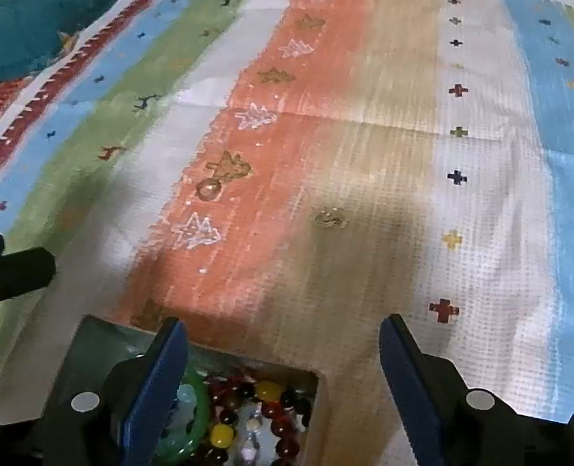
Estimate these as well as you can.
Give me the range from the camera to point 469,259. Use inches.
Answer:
~10.1 in
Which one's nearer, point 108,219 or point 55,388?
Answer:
point 55,388
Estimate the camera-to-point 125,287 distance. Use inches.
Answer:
~11.1 in
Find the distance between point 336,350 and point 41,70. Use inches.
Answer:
~25.7 in
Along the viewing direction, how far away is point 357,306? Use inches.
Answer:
~9.9 in
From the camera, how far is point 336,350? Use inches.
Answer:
~9.3 in
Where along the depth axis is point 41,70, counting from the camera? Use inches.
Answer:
~21.2 in
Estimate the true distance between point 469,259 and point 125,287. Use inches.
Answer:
~10.1 in
